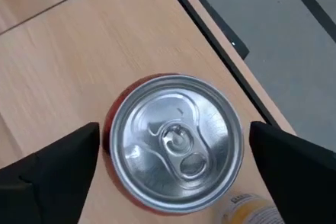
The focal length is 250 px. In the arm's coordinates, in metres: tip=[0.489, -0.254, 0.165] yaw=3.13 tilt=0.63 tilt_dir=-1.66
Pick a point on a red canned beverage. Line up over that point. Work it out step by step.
Red canned beverage: at (175, 141)
Spot straight below the gripper: (177, 129)
Offset right in the picture ≈ -0.002 m
Offset up in the picture ≈ -0.005 m
Picture right, in the arm's axes = (cos(yaw), sin(yaw)) = (cos(3.13), sin(3.13)) = (-1.000, 0.012)
Picture up, in the arm's axes = (-sin(yaw), cos(yaw)) = (-0.012, -1.000)
Move = offset right × picture right + offset up × picture up = -0.002 × (-1.000, 0.012) + (-0.005) × (-0.012, -1.000) = (0.002, 0.005) m
New position = tip + move = (0.489, -0.254) + (0.002, 0.005) = (0.491, -0.249) m
Distance to move = √(0.002² + 0.005²) = 0.005 m
Lined up before moving (within 0.02 m)? 0.005 < 0.02, so yes
